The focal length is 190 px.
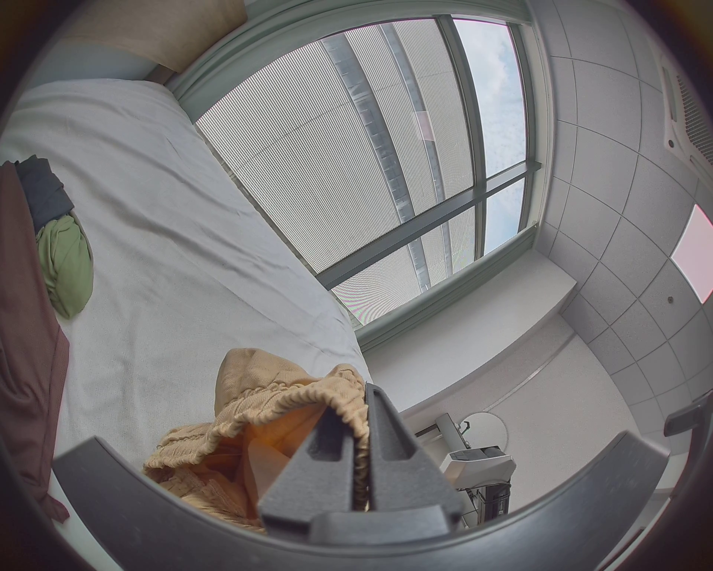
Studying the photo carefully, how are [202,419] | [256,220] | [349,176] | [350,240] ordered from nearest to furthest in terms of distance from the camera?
[202,419] → [256,220] → [349,176] → [350,240]

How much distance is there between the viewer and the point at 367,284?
1700mm

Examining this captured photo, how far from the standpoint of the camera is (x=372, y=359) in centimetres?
212.6

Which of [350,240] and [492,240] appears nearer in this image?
[350,240]

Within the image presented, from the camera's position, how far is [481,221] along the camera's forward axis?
1.672 m

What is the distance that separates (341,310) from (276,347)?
3.431 feet

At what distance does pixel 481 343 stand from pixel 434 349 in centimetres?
51.9

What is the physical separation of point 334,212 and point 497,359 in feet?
7.335

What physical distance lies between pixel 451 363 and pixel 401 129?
208.9 cm

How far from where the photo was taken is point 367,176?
118.1 centimetres

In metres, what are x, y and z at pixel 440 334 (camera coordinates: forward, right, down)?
(2.014, 0.937, 0.544)

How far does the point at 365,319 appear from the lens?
1995mm

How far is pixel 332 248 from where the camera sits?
146.0 cm

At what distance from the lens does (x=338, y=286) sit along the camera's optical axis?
1586 millimetres

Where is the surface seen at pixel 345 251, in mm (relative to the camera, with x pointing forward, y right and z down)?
(1521, -87, -273)

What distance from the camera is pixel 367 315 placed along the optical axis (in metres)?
1.963

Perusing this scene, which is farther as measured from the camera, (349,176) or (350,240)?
(350,240)

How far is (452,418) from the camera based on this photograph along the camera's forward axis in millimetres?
1955

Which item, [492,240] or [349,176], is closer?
[349,176]

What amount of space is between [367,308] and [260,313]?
1.422 m

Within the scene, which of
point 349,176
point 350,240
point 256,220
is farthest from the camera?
point 350,240

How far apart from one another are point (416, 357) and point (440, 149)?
1.958m

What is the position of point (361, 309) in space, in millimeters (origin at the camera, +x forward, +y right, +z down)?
(1870, 46, 229)
